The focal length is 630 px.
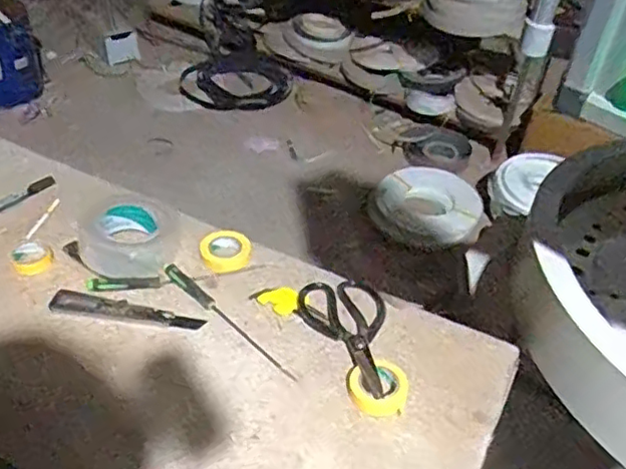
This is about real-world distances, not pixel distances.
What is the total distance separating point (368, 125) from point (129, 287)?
215.2 centimetres

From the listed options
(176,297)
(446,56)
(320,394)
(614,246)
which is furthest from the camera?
(446,56)

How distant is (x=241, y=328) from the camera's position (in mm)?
763

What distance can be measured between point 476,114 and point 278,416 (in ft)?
7.39

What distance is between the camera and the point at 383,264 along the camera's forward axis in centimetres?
238.1

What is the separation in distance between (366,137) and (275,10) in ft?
2.31

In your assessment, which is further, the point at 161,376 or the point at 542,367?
the point at 542,367

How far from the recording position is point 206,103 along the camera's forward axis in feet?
9.23

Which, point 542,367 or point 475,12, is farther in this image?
point 475,12

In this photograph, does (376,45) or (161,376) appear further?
(376,45)

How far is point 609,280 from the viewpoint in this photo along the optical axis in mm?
842

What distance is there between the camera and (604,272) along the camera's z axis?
853 mm

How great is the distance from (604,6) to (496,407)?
1.345 feet

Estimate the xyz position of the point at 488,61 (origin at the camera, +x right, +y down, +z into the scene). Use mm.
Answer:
(768, -759, 2772)

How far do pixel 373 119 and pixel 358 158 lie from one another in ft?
0.96

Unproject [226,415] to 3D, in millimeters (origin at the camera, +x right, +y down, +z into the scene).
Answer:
(-90, 188, 657)

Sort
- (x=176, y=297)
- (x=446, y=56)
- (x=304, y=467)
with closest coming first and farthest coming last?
(x=304, y=467), (x=176, y=297), (x=446, y=56)

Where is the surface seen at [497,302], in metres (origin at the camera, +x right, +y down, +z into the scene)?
(0.260, 0.095, 0.891)

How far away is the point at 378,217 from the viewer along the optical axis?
2418mm

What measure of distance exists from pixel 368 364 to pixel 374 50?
2336mm

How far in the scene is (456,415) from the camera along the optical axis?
2.183 ft

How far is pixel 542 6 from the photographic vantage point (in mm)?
545

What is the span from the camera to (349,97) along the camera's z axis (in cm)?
287.6
